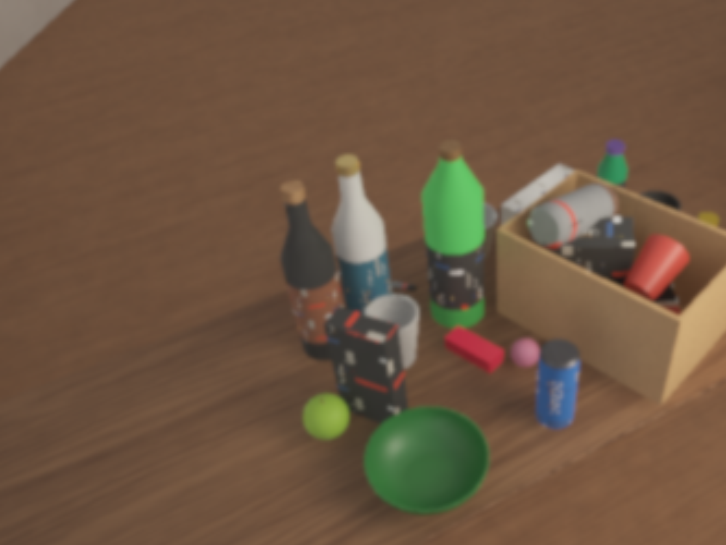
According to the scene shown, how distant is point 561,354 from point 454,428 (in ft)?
0.597

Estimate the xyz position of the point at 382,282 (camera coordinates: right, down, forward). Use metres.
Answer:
(0.032, 0.015, 1.151)

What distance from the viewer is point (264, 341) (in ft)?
4.014

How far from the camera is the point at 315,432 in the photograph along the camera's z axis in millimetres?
1032

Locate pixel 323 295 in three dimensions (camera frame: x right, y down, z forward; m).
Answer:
(-0.055, 0.033, 1.089)

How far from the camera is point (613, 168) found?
1261 mm

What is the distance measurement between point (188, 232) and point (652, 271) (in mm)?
2023

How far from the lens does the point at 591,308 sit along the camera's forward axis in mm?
1031

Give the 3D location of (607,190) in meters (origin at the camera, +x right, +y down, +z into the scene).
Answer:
(0.375, -0.126, 1.126)

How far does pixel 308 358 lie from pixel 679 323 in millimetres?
556

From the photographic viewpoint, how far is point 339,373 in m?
1.038

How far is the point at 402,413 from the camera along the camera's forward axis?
40.06 inches

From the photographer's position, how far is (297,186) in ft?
3.301

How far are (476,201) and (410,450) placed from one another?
0.357 meters

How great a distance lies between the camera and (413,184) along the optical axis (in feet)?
9.320

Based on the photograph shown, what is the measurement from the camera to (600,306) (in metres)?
1.015
